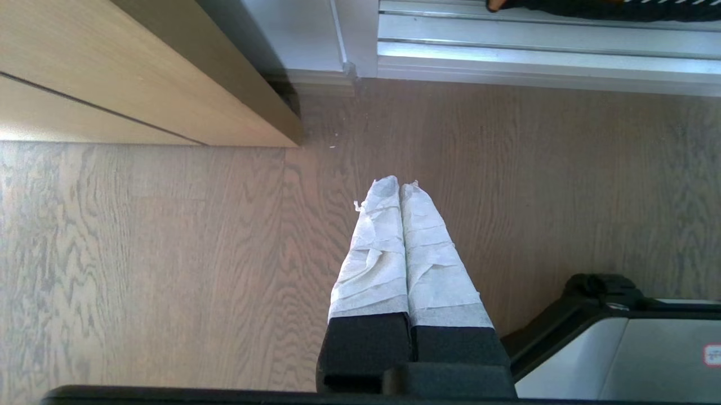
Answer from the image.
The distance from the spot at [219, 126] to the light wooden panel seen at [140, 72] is 18.2 cm.
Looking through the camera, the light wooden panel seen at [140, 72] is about 27.2 cm away.
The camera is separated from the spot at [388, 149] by 62.2 cm.
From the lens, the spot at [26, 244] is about 63.5 cm away.
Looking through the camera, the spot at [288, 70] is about 54.9 cm away.
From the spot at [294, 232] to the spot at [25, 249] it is 47.4 cm.
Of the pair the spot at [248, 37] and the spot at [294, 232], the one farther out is the spot at [294, 232].
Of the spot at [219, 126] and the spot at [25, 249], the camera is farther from the spot at [25, 249].
